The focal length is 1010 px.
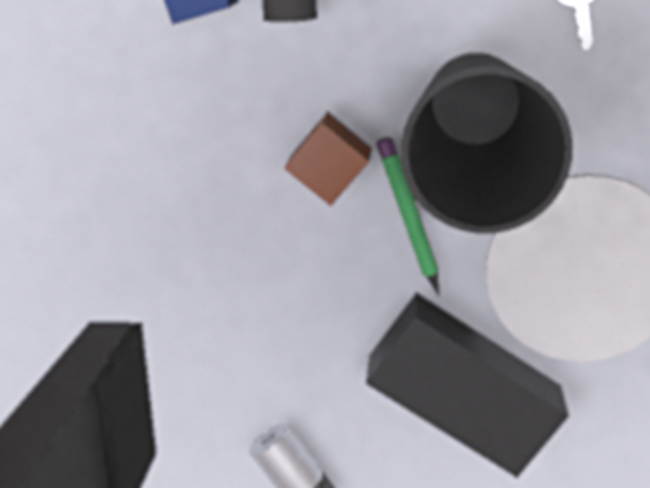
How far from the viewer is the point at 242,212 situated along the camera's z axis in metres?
0.530

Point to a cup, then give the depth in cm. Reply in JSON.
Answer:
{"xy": [487, 147], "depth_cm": 49.4}

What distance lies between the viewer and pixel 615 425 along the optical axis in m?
0.550

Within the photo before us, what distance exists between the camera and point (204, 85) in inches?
20.08

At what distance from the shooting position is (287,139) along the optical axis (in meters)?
0.515

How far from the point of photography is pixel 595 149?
1.643 feet

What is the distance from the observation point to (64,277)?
55.2 centimetres

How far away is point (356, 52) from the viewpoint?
49.7 cm

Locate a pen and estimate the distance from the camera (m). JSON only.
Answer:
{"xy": [409, 212], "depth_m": 0.512}

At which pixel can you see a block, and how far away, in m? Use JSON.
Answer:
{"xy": [328, 159], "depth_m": 0.486}
